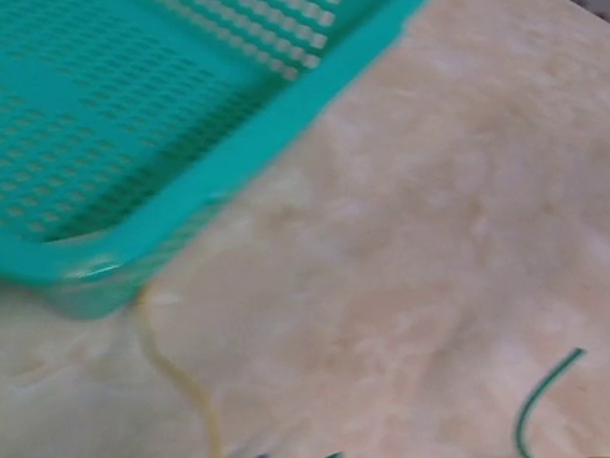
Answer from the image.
The spot at (350, 185) or the spot at (460, 339): which one is farther away from the camera?
Probably the spot at (350, 185).
What distance is the spot at (244, 223) from the camera at?
Roughly 31.7cm.
I want to know how far the spot at (48, 223) is from the camera.
Its depth is about 28.7cm.
Distance of the spot at (71, 147) from the lens?
32.0cm or so.
Give an estimate of the distance between the spot at (76, 319) and the spot at (48, 223).
Roughly 5.5cm.
Which object, the spot at (76, 319) or the spot at (412, 250), has more distance to the camera?
It would be the spot at (412, 250).
